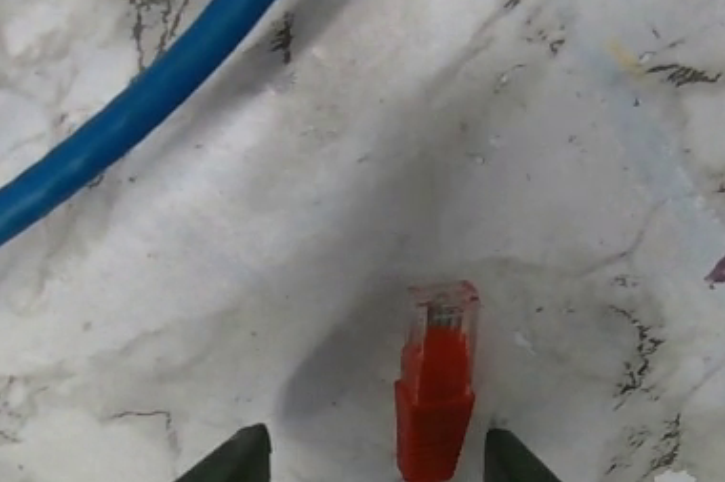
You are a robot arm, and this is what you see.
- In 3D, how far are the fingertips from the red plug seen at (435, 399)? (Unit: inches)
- about 0.7 inches
